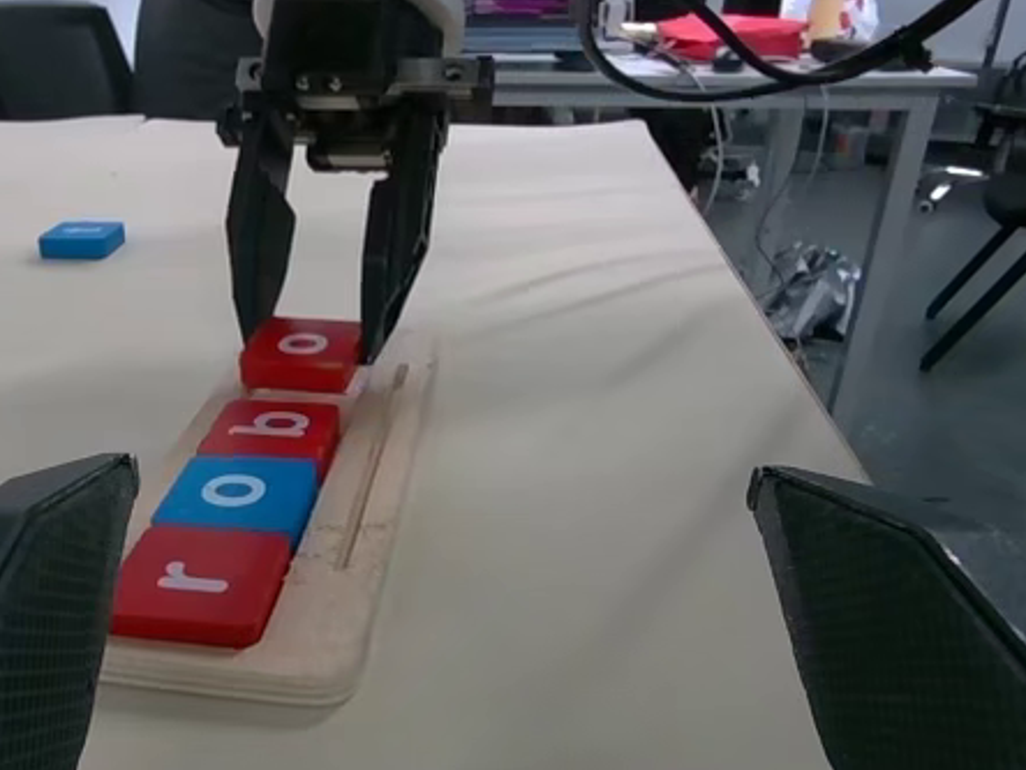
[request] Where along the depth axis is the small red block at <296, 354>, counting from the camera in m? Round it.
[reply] 0.24
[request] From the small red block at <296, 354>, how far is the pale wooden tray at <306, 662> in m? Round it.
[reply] 0.10
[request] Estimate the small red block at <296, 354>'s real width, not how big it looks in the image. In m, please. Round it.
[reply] 0.03
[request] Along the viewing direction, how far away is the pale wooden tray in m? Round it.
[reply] 0.16
